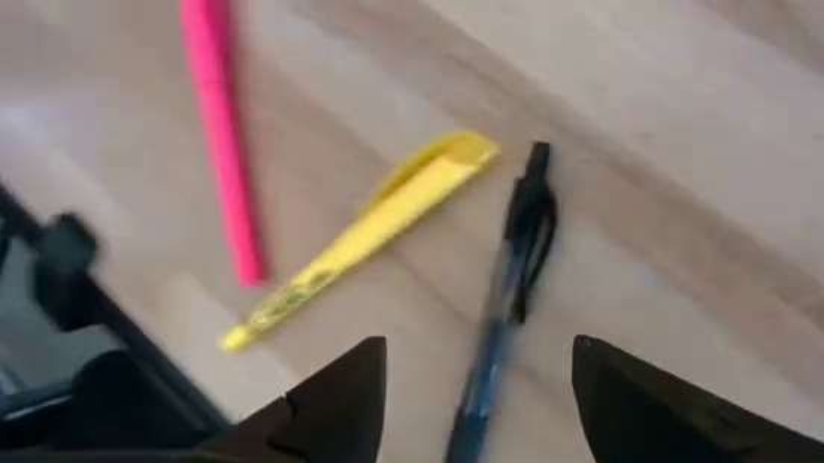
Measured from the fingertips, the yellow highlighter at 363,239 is 6.4 centimetres away.
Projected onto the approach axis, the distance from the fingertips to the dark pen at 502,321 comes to 3.7 centimetres.
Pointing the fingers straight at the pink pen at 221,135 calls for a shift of 8.7 centimetres left and 4.0 centimetres up.
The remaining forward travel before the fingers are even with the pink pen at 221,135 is 8.3 centimetres.
